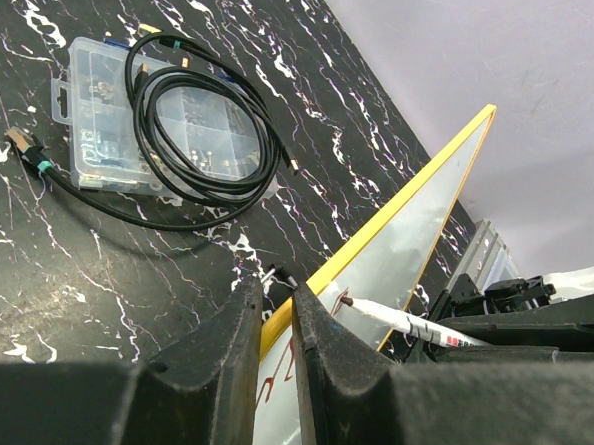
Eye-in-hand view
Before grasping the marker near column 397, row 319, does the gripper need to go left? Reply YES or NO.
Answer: NO.
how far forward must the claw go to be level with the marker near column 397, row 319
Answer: 22 millimetres from the fingertips.
